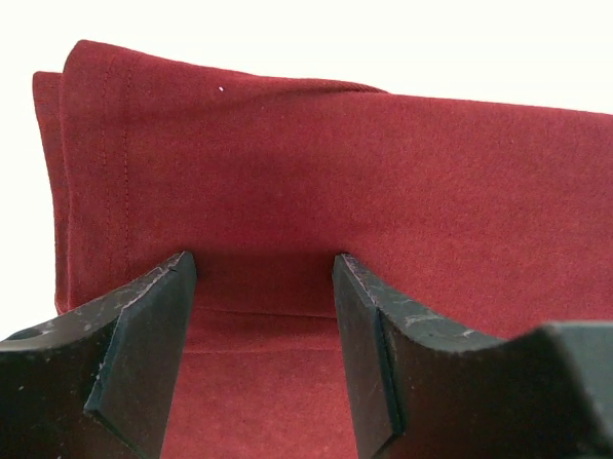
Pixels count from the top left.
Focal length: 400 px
Relative to the end effector, the maroon cloth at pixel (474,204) falls on the right.
Only counting the approach direction, the maroon cloth is forward of the fingertip plane by 0.013m.
